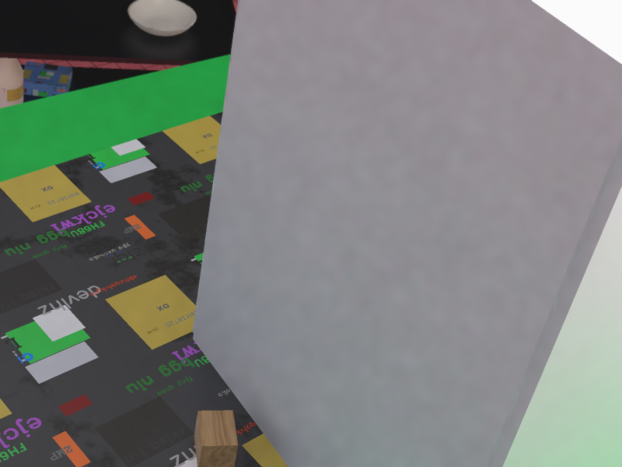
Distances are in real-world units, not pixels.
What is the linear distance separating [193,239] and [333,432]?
11.50 inches

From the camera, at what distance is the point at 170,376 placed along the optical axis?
2.709 ft

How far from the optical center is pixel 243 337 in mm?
786

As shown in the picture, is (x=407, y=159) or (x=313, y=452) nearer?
(x=407, y=159)

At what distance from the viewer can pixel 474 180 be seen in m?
0.54

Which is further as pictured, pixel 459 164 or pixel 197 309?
pixel 197 309

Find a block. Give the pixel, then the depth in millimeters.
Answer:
[215, 439], 752 millimeters

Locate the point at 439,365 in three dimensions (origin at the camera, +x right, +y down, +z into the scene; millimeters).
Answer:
(70, 71, 600)

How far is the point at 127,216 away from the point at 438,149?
1.519 ft

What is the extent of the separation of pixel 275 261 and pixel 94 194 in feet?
1.02

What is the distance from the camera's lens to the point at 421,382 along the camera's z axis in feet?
2.03

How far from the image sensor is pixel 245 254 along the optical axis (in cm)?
75.4

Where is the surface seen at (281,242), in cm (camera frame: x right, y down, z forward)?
(-1.9, 0.6, 70.9)

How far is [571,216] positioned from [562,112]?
0.05 m

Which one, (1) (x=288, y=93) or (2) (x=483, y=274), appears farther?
(1) (x=288, y=93)

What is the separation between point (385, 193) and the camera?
603mm

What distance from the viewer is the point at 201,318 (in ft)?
2.75

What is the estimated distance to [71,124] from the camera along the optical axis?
105.4 cm
